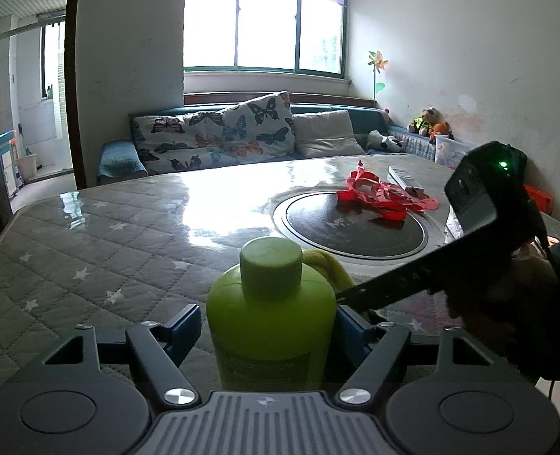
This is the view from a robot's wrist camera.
<question>Give the 3D distance separating pixel (207, 248) and pixel (342, 24). A rough figure will do.</question>
<answer>Roughly 3.5 metres.</answer>
<question>Give the 3D distance separating pixel (405, 137) and pixel (340, 17). A rough figure will do.</question>
<answer>Roughly 1.7 metres.</answer>
<question>Give the 3D distance separating pixel (107, 102) and pixel (103, 418). A rough figure will do.</question>
<answer>Roughly 2.1 metres.</answer>
<question>What is the distance between the camera and pixel (342, 24)? A rough figure will do.</question>
<answer>Roughly 2.9 metres.</answer>
<question>What's the depth to pixel (405, 137)? A rough figure will do.</question>
<answer>Roughly 2.4 metres.</answer>
